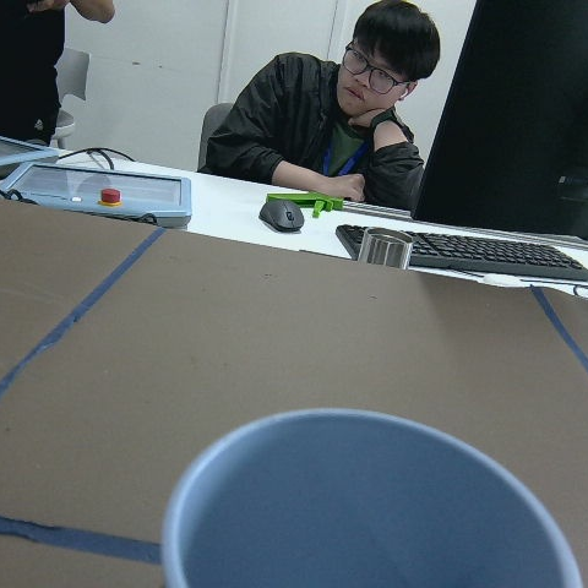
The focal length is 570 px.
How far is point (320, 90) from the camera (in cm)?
134.7
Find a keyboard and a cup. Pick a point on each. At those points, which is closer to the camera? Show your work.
Keyboard: at (445, 251), depth: about 95.9 cm
Cup: at (385, 245), depth: about 63.1 cm
Comparison: 63.1 < 95.9
Answer: cup
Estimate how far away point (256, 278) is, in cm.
52.7
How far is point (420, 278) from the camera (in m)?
0.595
